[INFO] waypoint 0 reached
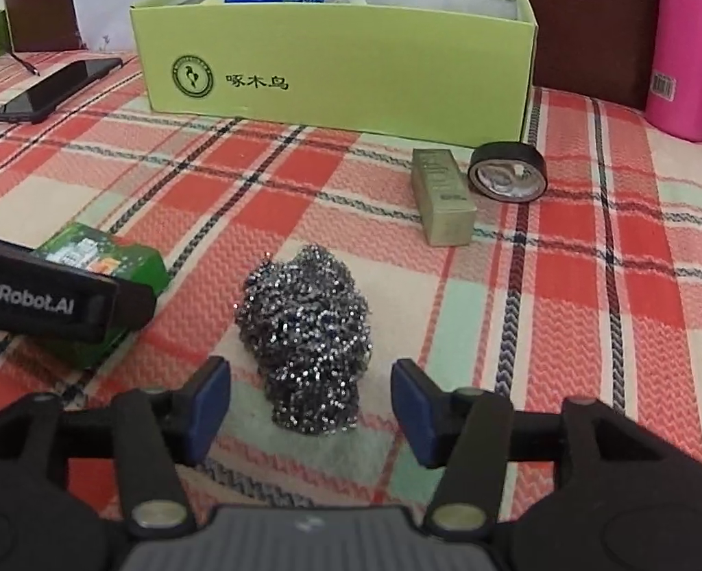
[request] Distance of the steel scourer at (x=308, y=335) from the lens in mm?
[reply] 149
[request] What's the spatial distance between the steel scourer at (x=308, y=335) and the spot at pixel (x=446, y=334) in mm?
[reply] 78
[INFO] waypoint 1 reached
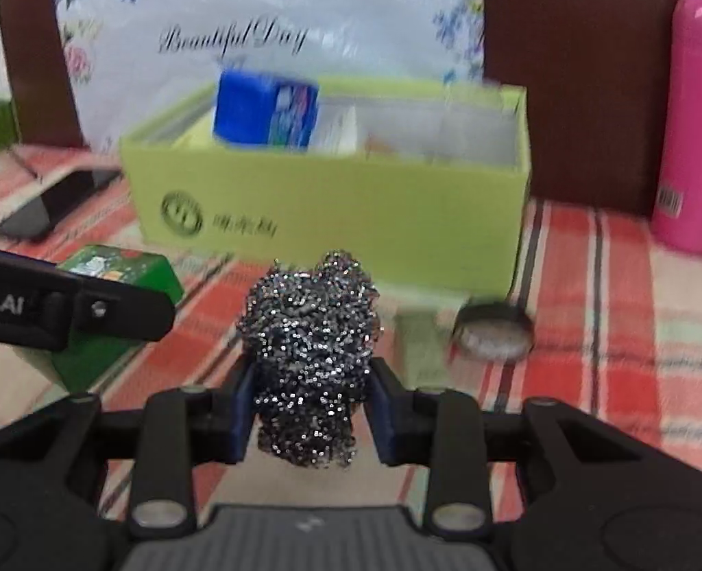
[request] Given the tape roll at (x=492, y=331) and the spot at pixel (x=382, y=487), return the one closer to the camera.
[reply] spot at pixel (x=382, y=487)
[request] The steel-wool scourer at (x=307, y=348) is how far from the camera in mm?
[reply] 140
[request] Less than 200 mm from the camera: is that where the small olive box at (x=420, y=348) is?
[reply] No
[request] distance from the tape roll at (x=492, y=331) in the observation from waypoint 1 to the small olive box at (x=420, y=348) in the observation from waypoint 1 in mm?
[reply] 43
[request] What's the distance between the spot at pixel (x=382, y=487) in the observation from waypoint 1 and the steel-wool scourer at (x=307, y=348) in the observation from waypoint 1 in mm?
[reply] 110
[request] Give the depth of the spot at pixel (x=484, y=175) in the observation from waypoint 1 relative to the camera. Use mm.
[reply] 265
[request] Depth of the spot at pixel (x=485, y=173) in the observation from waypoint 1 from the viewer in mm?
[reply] 264
